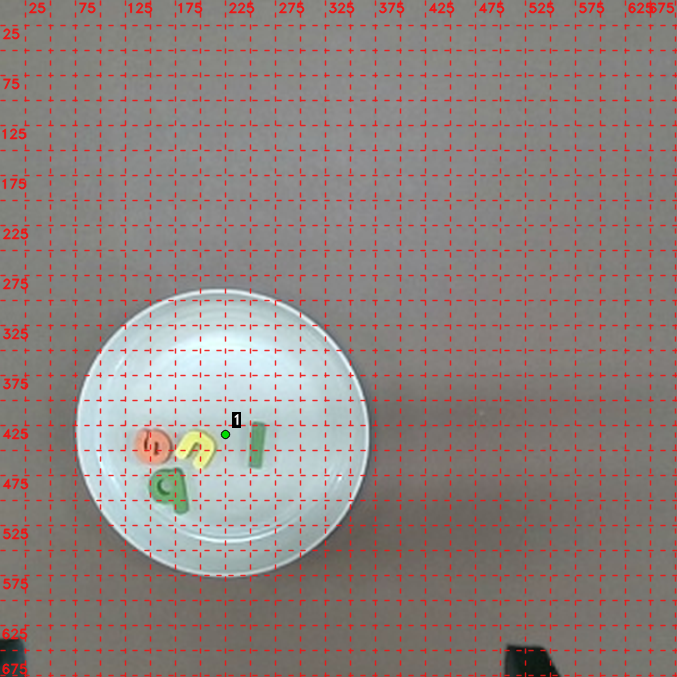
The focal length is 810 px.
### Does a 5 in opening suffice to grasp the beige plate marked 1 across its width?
nope

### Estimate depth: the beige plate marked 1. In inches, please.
about 22.3 in

